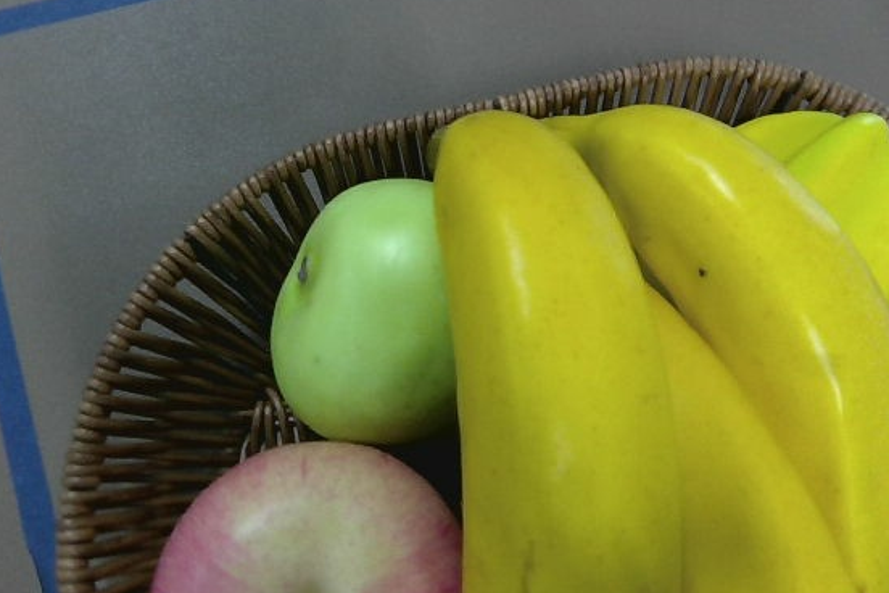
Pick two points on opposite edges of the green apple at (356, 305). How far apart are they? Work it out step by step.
Real size ~ 6.5 cm
Opposite edges: (343, 192), (372, 441)
Apparent size = sqrt((372 - 343)**2 + (441 - 192)**2) = 251 px
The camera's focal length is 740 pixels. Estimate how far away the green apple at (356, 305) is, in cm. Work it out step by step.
Depth = focal length * real size / apparent size = 740 * 6.5 / 251 = 19.2 cm
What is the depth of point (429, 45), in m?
0.282
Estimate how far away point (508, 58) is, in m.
0.285
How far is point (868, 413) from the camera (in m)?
0.128
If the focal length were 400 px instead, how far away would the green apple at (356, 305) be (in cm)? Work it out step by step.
Depth = focal length * real size / apparent size = 400 * 6.5 / 251 = 10.4 cm
